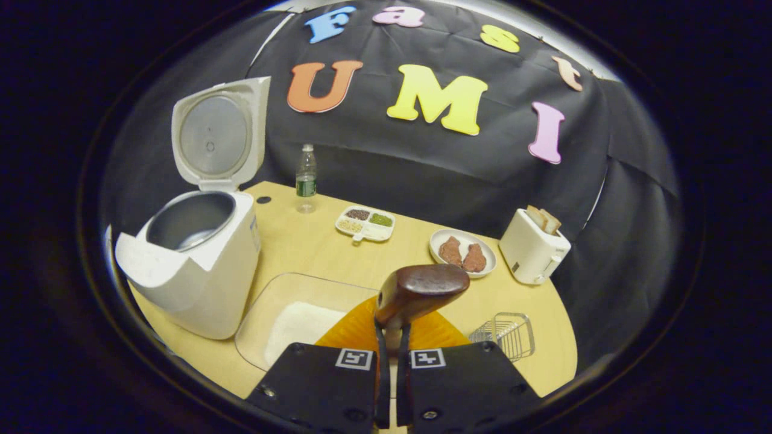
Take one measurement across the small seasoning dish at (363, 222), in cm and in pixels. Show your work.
Actual size ≈ 16.8 cm
Opposite edges: (338, 218), (392, 232)
Size in pixels = √((392 - 338)² + (232 - 218)²) = 56 px
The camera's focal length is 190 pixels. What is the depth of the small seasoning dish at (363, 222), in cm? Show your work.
Depth = focal length × actual size / size in pixels = 190 × 16.8 / 56 = 57.0 cm
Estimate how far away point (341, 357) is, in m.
0.06
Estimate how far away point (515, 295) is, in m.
0.39
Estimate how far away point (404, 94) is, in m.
0.59
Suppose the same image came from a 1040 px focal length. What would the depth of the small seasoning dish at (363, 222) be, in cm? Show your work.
Depth = focal length × actual size / size in pixels = 1040 × 16.8 / 56 = 312.0 cm
